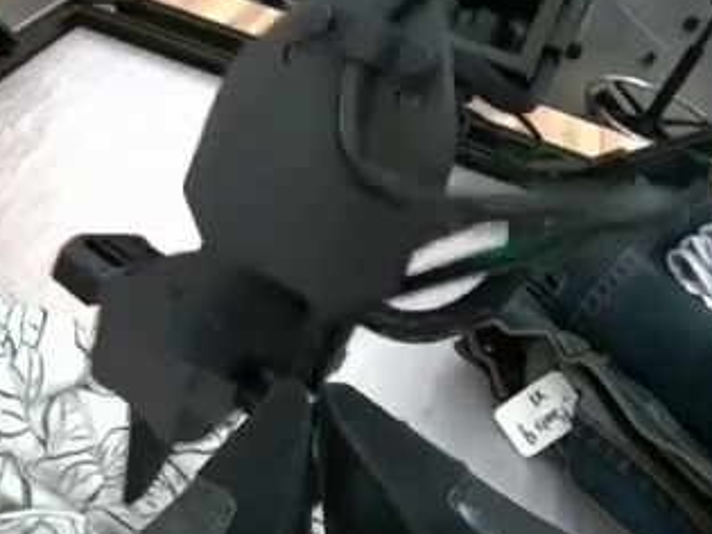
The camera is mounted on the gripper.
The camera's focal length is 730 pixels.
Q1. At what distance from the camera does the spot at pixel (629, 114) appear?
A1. Roughly 2857 mm from the viewpoint.

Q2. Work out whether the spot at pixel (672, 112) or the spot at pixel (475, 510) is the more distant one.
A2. The spot at pixel (672, 112) is further.

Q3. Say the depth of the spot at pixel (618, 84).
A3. 3084 mm, roughly.

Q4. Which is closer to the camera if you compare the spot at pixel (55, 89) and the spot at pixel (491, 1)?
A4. Should be the spot at pixel (491, 1).

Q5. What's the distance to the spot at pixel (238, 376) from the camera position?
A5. About 222 mm from the camera.

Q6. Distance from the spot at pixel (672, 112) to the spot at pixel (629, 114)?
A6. Close to 256 mm.

